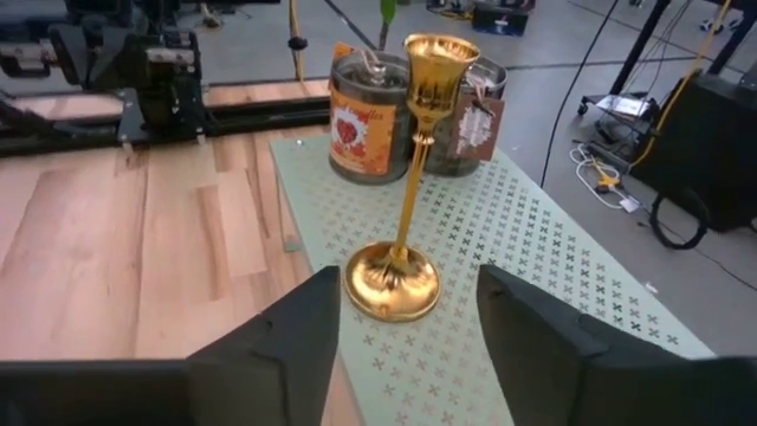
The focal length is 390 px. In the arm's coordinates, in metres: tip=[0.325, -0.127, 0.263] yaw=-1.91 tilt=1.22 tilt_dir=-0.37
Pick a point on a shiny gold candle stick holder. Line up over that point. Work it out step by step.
Shiny gold candle stick holder: at (393, 283)
Where the gripper would land: below the image
Error right in the image ≈ 0.010 m
Error up in the image ≈ 0.092 m
Image right, in the arm's axes = (cos(yaw), sin(yaw)) = (cos(-1.91), sin(-1.91)) = (-0.333, -0.943)
Image up, in the arm's axes = (-sin(yaw), cos(yaw)) = (0.943, -0.333)
Move = error right * image right + error up * image up = 0.010 * (-0.333, -0.943) + 0.092 * (0.943, -0.333) = (0.083, -0.040) m
Goal = tip + move = (0.325, -0.127) + (0.083, -0.040) = (0.408, -0.167) m
Length of the move = sqrt(0.083^2 + (-0.040)^2) = 0.092 m
Already lined up (within 0.02 m)? 0.092 >= 0.02, so no
